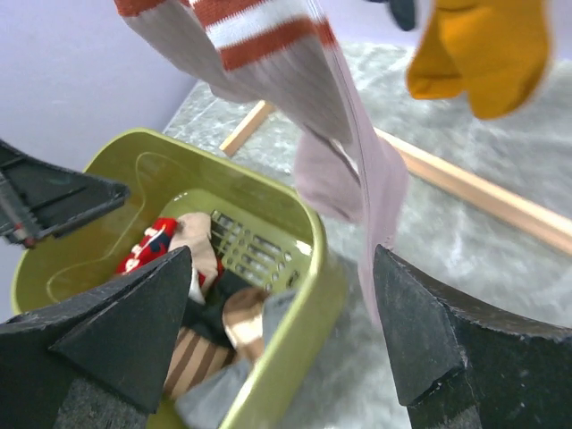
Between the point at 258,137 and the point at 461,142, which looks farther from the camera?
the point at 258,137

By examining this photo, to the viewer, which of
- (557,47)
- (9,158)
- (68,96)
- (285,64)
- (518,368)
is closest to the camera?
(518,368)

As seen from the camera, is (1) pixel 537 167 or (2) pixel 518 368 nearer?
(2) pixel 518 368

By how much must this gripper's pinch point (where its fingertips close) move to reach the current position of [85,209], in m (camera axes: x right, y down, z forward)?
(-0.174, -0.021, 0.152)

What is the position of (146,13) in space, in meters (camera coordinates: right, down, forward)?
(-0.066, -0.089, 0.156)

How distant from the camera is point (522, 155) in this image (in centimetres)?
42.6

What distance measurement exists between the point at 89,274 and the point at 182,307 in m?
0.469

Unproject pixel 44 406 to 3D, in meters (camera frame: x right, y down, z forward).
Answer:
(-0.047, 0.037, 0.066)

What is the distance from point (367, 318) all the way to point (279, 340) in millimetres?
177

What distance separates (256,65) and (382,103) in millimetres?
435

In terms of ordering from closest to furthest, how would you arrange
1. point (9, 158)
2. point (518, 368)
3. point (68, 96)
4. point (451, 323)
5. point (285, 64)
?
1. point (518, 368)
2. point (451, 323)
3. point (285, 64)
4. point (9, 158)
5. point (68, 96)

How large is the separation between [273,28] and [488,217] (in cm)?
37.1

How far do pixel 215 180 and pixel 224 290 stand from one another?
0.147 metres

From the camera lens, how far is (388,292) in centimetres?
12.3

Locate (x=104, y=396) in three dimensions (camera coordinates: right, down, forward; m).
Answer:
(-0.045, 0.044, 0.083)

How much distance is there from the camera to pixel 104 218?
523 millimetres

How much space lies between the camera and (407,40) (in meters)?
0.564

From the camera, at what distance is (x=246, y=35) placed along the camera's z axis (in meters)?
0.140

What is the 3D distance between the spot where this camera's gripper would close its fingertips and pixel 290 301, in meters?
0.285

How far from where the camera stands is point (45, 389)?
6.4 cm

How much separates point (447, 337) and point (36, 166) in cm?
32.4

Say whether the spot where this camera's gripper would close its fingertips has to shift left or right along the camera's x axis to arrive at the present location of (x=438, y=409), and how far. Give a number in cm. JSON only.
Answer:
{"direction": "right", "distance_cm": 4.0}

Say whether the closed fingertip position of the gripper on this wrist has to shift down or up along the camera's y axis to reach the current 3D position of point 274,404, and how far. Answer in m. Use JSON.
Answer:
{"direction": "down", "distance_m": 0.166}

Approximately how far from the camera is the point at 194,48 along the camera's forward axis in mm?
170

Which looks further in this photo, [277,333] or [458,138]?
[458,138]

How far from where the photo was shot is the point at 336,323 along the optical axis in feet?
1.406

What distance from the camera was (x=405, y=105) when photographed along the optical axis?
523mm
